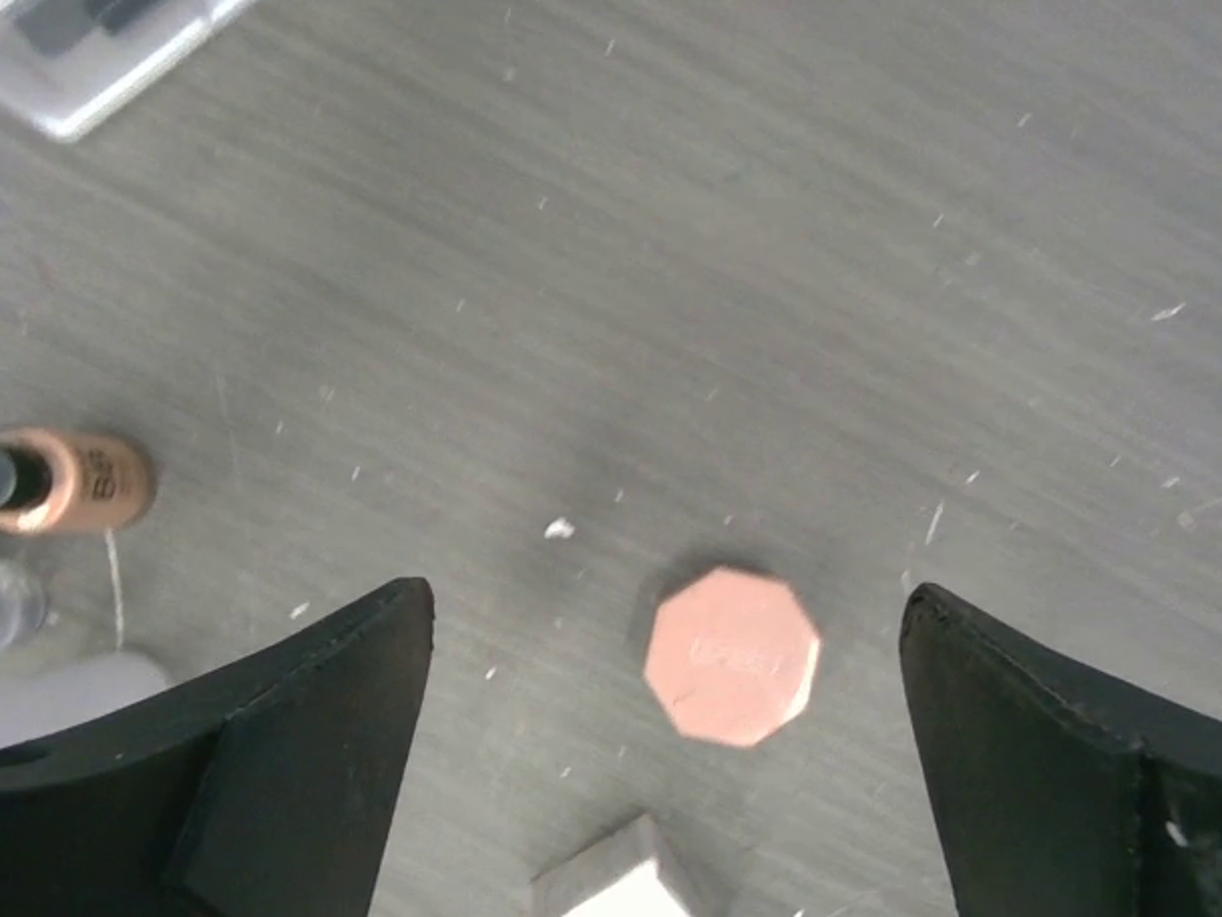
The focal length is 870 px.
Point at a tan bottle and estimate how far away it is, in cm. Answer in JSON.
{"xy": [51, 481], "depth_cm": 28.4}
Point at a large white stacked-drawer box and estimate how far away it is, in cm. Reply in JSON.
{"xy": [63, 59], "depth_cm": 31.3}
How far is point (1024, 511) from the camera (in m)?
0.363
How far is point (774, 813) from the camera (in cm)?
35.3
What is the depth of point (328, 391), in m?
0.343
